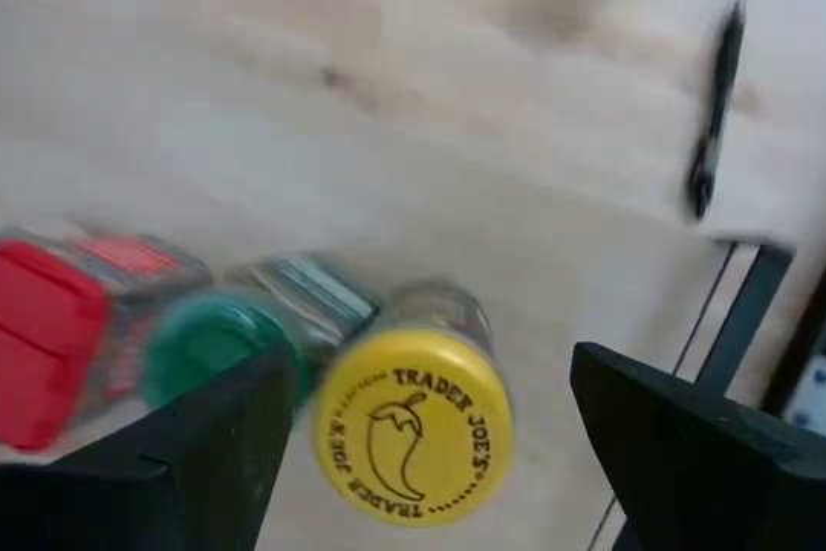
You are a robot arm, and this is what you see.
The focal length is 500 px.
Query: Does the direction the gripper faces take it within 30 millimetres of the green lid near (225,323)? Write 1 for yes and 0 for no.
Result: 0
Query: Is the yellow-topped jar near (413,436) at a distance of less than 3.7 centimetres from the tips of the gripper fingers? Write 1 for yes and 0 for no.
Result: 1
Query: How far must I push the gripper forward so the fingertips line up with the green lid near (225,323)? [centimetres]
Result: 2.3
